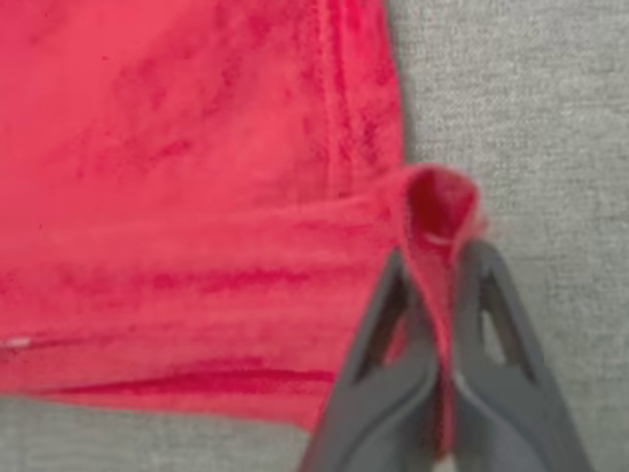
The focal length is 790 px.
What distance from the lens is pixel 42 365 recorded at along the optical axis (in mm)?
183

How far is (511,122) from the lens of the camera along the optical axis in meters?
0.162

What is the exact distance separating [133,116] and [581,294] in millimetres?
111

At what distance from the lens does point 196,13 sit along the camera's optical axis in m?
0.192

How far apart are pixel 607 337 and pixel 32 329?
0.122 m

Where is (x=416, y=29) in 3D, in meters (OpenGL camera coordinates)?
(0.023, 0.047, -0.173)

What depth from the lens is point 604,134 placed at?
0.509ft

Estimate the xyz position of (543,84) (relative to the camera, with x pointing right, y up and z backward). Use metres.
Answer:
(0.049, 0.033, -0.162)

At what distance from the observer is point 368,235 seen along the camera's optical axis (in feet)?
0.501

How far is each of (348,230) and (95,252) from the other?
0.057 meters

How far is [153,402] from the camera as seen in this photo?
17.6 centimetres

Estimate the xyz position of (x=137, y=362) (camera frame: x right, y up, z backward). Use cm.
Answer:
(-3.6, -2.6, -17.3)

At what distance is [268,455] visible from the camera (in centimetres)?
16.5

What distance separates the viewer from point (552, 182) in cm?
15.6

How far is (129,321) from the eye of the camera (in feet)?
0.568

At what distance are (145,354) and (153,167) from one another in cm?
4.2
